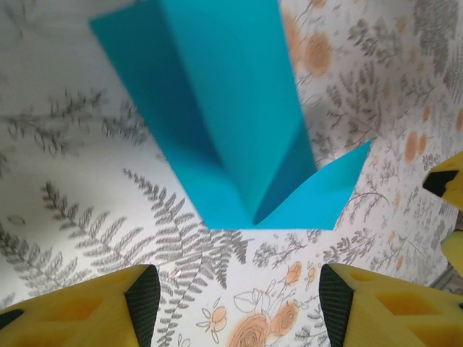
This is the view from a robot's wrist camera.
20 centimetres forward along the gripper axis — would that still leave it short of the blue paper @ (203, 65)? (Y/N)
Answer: N
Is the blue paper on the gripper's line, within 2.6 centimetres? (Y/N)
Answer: N
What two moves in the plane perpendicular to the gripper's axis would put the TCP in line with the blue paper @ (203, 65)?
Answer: left 1.7 centimetres; up 6.0 centimetres
